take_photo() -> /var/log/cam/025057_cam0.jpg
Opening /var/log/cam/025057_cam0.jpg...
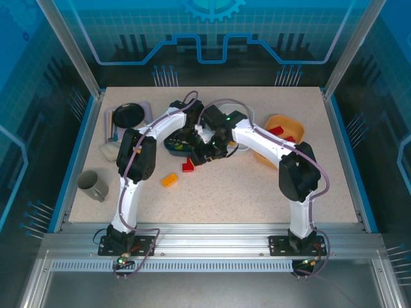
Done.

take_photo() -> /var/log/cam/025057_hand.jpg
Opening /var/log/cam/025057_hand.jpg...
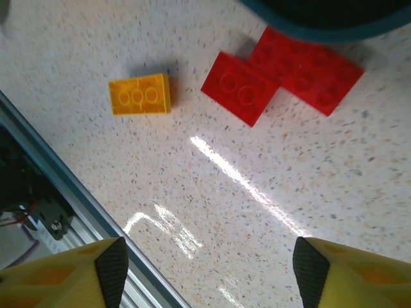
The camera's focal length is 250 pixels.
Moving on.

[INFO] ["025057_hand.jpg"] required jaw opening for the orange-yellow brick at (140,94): 0.031 m
